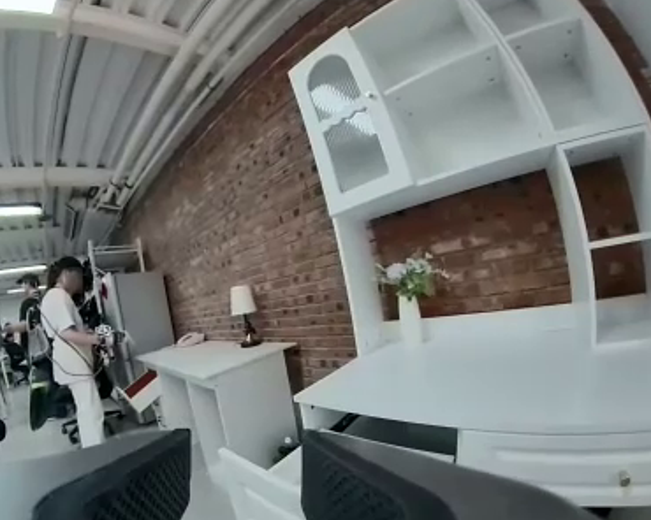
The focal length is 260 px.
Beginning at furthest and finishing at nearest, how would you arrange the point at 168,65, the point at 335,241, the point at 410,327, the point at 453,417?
the point at 168,65
the point at 335,241
the point at 410,327
the point at 453,417

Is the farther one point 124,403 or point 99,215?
point 99,215

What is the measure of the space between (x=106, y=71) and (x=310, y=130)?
1.82 m

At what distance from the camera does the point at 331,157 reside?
0.97m

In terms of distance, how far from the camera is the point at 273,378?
1299 mm

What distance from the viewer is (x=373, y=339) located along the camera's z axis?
1039 mm

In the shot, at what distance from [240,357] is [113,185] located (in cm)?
236.2

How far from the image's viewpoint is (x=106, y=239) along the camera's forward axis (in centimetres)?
348.2

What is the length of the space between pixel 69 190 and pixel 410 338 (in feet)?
13.09

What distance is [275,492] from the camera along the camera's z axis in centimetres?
32.8

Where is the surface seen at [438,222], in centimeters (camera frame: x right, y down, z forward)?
(45.1, -15.3, 109.1)

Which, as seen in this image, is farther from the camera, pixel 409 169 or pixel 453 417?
pixel 409 169

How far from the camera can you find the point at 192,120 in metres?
1.92

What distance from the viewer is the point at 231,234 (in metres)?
1.78

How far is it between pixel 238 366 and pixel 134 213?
2877 mm

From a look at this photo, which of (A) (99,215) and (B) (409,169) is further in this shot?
(A) (99,215)

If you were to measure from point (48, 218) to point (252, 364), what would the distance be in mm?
3232

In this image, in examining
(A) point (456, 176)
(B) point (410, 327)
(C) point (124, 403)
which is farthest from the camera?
(C) point (124, 403)

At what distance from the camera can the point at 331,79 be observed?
0.94m

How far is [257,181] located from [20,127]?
7.447ft

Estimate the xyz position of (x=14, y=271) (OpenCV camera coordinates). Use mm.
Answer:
(-5319, -43, 2625)

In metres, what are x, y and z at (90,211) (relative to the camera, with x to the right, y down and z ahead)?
(-2.954, -0.767, 2.579)

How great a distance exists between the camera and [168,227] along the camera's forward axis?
7.592 ft
